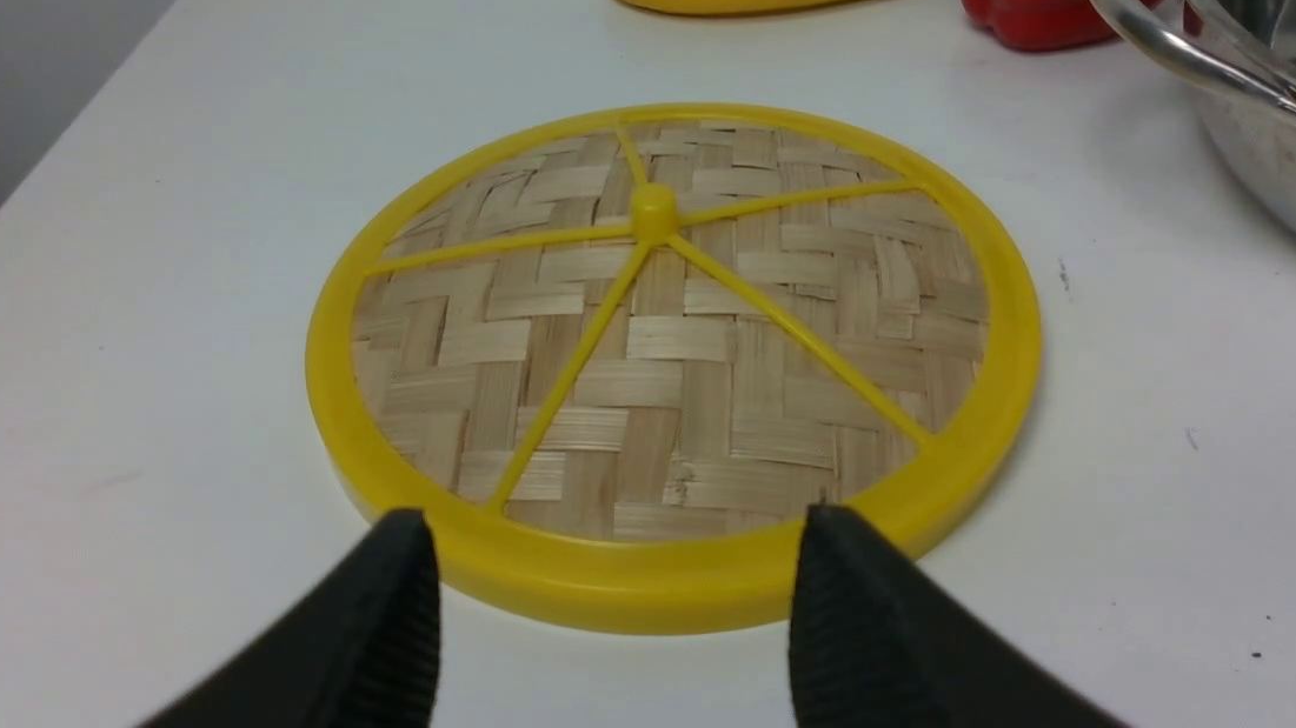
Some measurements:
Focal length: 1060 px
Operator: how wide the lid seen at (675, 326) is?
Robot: 202 millimeters
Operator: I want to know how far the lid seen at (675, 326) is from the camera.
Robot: 296 millimeters
